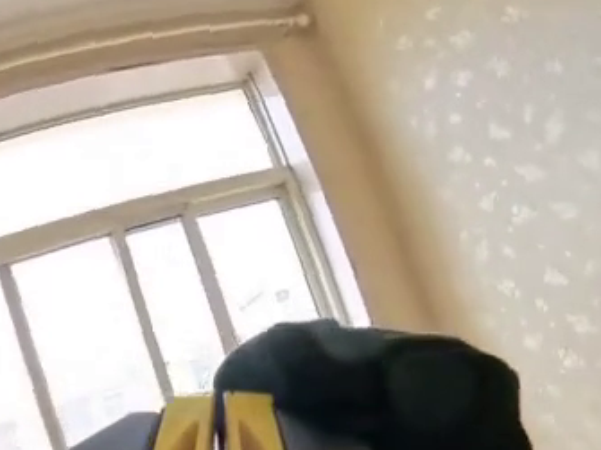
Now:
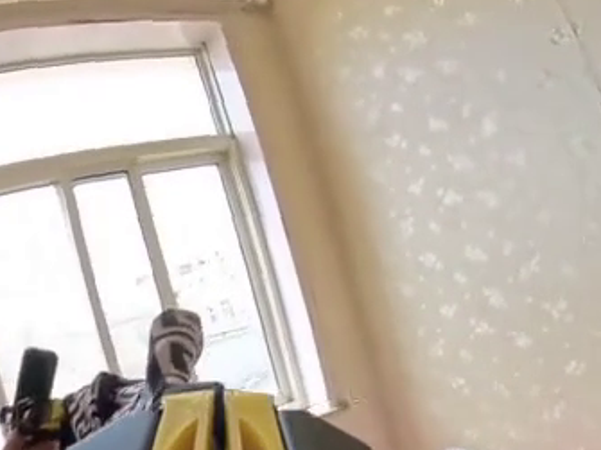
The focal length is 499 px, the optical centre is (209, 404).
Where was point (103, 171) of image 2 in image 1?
[156, 217]
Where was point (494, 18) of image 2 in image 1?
[541, 4]
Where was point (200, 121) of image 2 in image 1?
[254, 155]
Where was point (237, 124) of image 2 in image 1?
[292, 155]
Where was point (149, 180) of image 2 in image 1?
[205, 222]
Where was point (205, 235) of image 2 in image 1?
[267, 274]
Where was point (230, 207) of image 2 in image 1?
[294, 243]
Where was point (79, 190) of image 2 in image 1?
[133, 239]
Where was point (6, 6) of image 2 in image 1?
[43, 61]
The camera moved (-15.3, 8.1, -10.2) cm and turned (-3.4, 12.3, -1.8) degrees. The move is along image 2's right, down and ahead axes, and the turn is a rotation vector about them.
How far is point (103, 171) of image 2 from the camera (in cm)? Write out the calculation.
Match in image 1: (156, 217)
Lens distortion: too large to triangulate
Estimated depth ≈ 189.8 cm
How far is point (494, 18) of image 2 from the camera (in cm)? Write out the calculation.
Match in image 1: (541, 4)
Lens distortion: too large to triangulate
Estimated depth ≈ 108.4 cm
